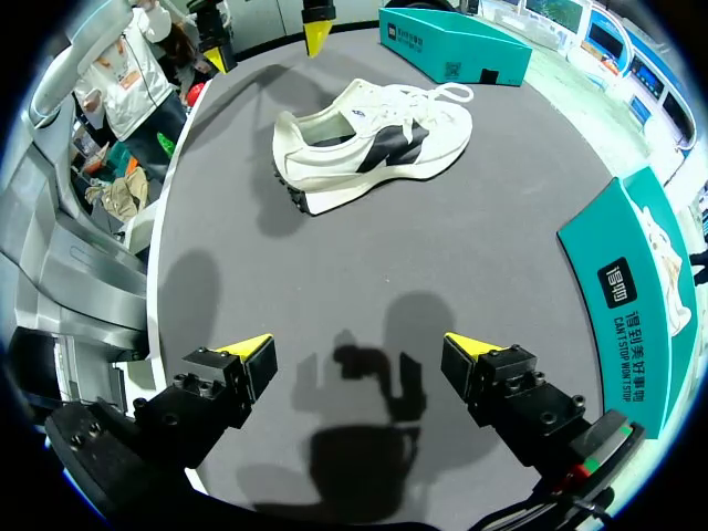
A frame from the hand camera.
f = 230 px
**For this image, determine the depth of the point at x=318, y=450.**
Roughly 7.3 in from the viewpoint.

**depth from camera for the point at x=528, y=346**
About 8.0 in.

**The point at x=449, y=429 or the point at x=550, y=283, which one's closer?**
Closer: the point at x=449, y=429

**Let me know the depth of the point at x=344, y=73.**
Its depth is about 17.5 in.

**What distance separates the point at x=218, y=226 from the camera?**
It's 11.9 in away.

